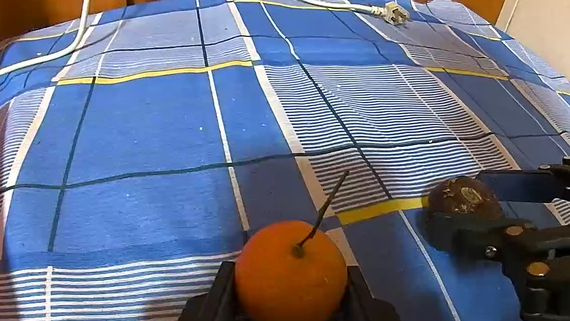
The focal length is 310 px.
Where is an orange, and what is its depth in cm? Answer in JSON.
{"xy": [291, 276], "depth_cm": 9.6}
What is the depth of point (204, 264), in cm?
12.3
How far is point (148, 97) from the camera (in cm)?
19.3
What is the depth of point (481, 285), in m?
0.129
